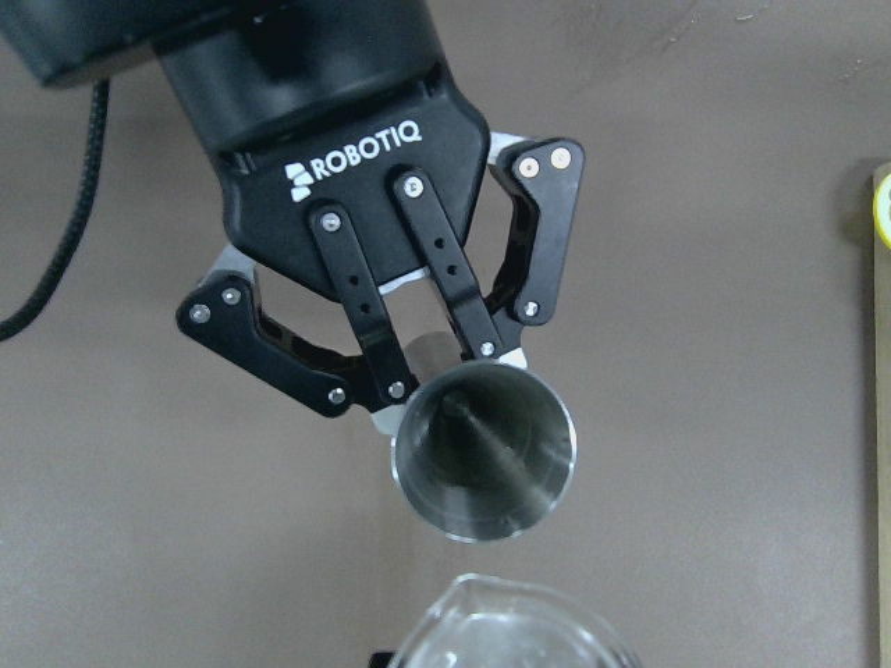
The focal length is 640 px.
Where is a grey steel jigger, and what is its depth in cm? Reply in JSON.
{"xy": [483, 444], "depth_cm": 19.7}
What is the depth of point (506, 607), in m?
0.355
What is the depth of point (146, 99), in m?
0.373
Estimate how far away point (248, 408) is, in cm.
36.3
